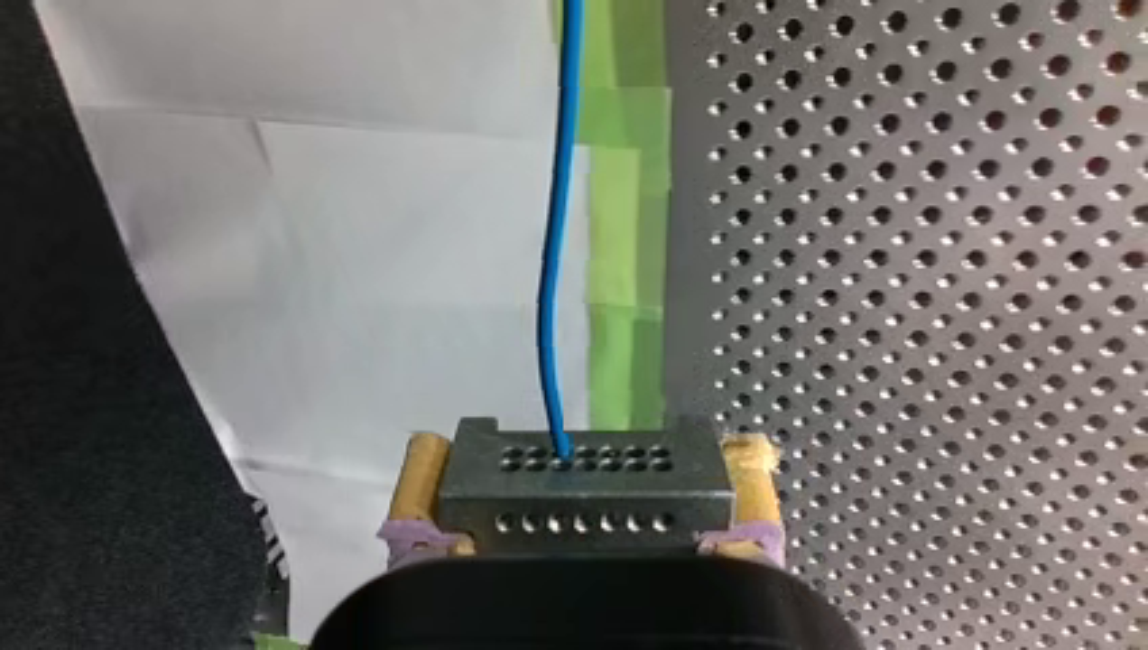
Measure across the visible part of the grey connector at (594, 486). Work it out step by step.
True size ≈ 4.1 cm
Opposite edges: (439, 486), (729, 486)
Size in the image = 729 − 439 = 290 px
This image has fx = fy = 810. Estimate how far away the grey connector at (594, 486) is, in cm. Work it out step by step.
Distance = focal length × true size ÷ size in the image = 810 × 4.1 ÷ 290 = 11.5 cm
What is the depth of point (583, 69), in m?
0.368
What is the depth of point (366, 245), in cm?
45.8
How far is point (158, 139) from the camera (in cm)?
47.0
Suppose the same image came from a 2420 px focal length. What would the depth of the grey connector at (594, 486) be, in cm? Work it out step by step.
Distance = focal length × true size ÷ size in the image = 2420 × 4.1 ÷ 290 = 34.2 cm
